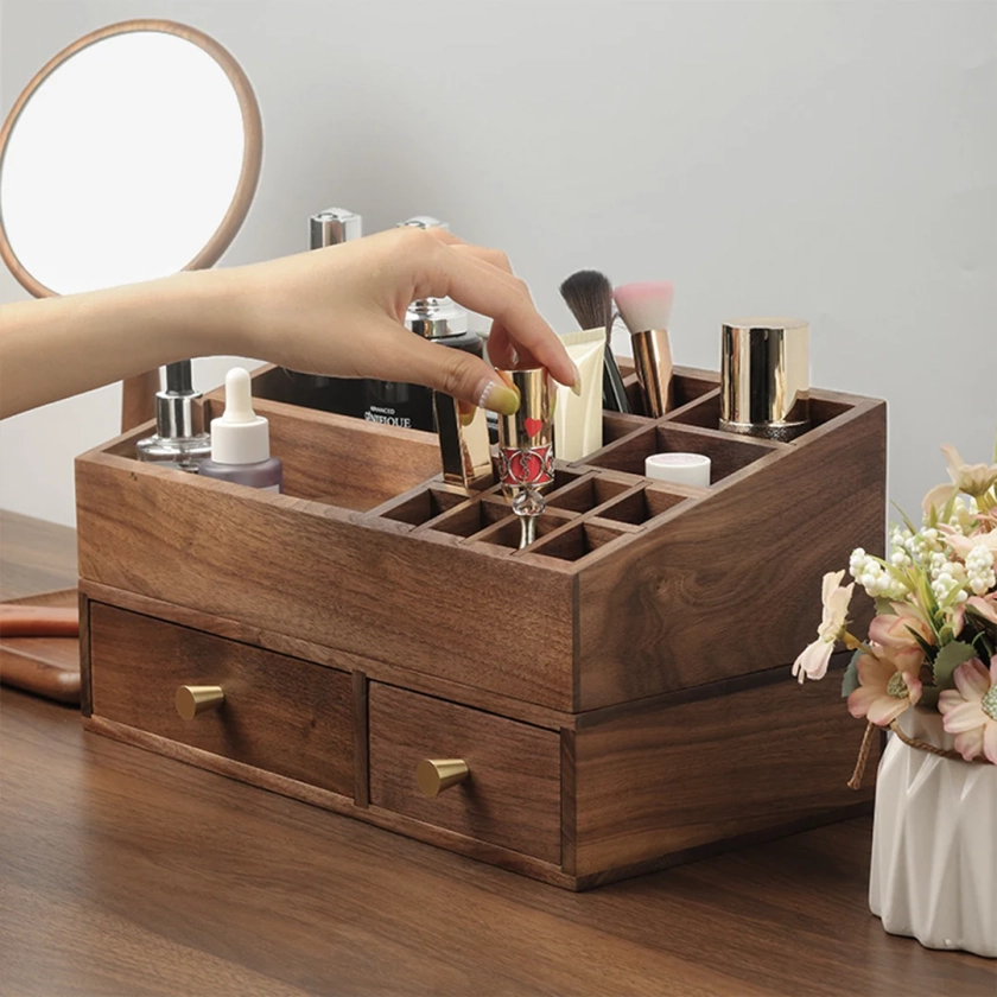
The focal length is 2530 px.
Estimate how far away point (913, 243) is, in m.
1.40
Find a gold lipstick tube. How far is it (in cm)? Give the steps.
Location: (527, 446)
Edges: (522, 546), (534, 368)
Size in pixels = √((534 − 522)² + (546 − 368)²) = 178 px
Actual size ≈ 8.7 cm
Depth = focal length × actual size ÷ size in pixels = 2530 × 8.7 ÷ 178 = 123.7 cm
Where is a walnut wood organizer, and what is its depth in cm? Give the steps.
Location: (491, 630)
Edges: (82, 613), (806, 642)
Size in pixels = √((806 − 82)² + (642 − 613)²) = 725 px
Actual size ≈ 35.2 cm
Depth = focal length × actual size ÷ size in pixels = 2530 × 35.2 ÷ 725 = 122.8 cm
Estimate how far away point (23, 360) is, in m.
1.25
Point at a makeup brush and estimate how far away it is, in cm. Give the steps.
Location: (597, 316)
Edges: (582, 271), (621, 411)
Size in pixels = √((621 − 582)² + (411 − 271)²) = 145 px
Actual size ≈ 7.7 cm
Depth = focal length × actual size ÷ size in pixels = 2530 × 7.7 ÷ 145 = 134.4 cm
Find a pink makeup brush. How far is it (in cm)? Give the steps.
Location: (649, 340)
Edges: (643, 283), (658, 416)
Size in pixels = √((658 − 643)² + (416 − 283)²) = 134 px
Actual size ≈ 7.0 cm
Depth = focal length × actual size ÷ size in pixels = 2530 × 7.0 ÷ 134 = 132.2 cm
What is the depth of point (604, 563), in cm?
115.4
